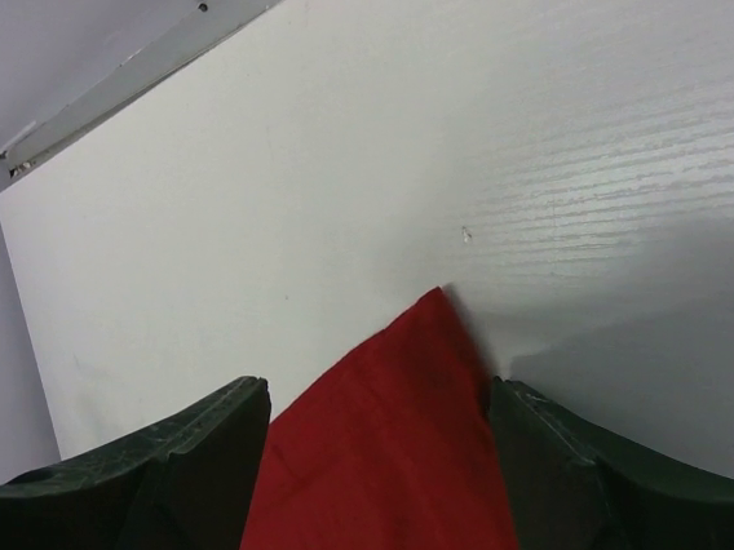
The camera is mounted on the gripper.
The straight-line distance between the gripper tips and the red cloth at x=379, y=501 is 8.5cm.
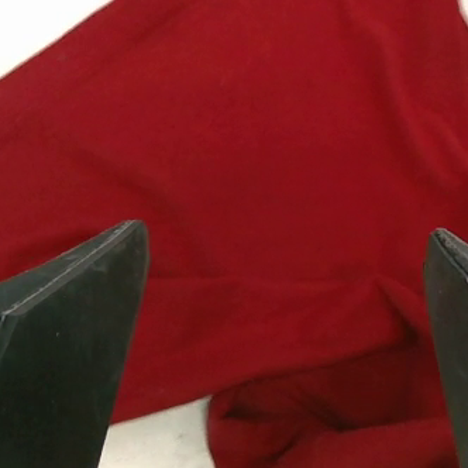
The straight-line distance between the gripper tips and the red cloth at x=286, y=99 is 24.0cm.
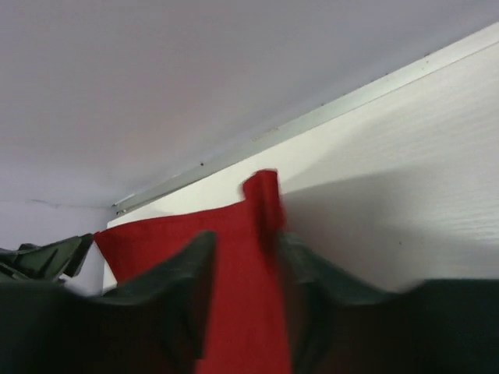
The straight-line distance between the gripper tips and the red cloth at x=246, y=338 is 16.4cm.
